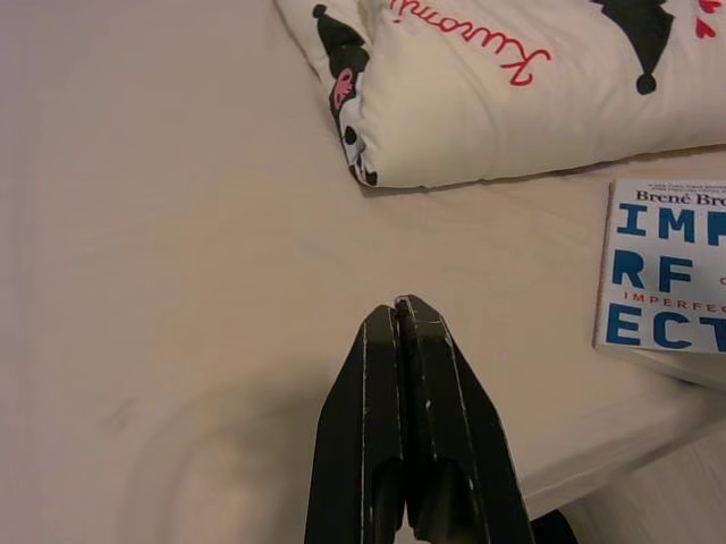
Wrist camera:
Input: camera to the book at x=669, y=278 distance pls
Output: 41.4 centimetres
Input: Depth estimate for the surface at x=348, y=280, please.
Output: 40.2 centimetres
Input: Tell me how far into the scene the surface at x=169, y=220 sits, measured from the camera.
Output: 42.8 centimetres
